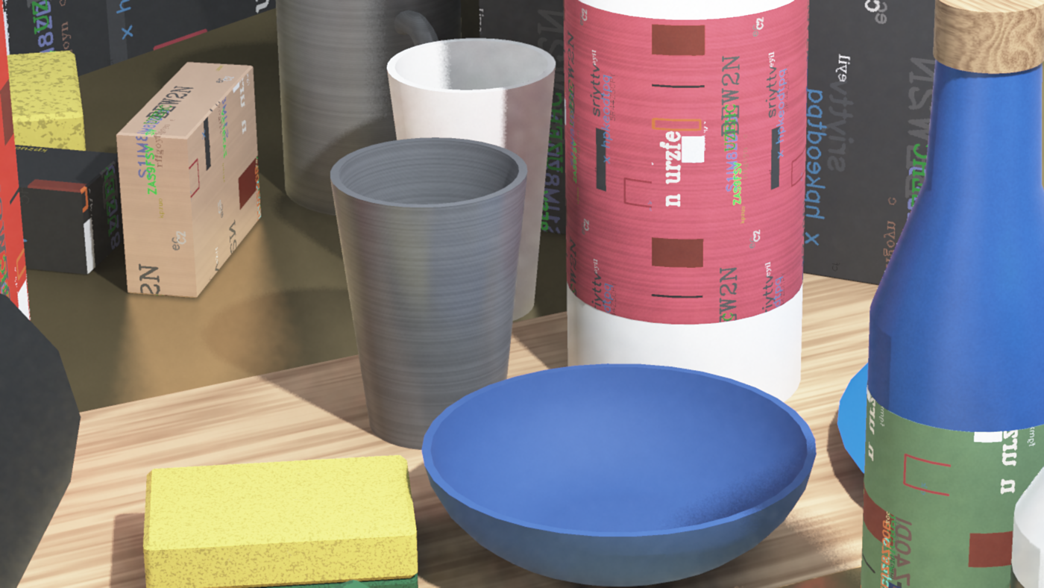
- In three-dimensional space, how far apart are the box seen at (x=189, y=179) and the cup seen at (x=429, y=272), in cm?
- 18.2cm
- Tell me how far it is between the spot at pixel (x=390, y=180) and the sponge seen at (x=281, y=524). Measure in cm.
- 16.9cm
- Compare the sponge seen at (x=281, y=524) with the box seen at (x=189, y=179): which one is closer to the camera?
- the sponge
- whats closer to the camera the spot at pixel (x=108, y=143) or the spot at pixel (x=390, y=180)
- the spot at pixel (x=390, y=180)
- Tell me how far into the scene the cup seen at (x=429, y=272) sits, measured from the camera. Measure in cm.
- 105.4cm
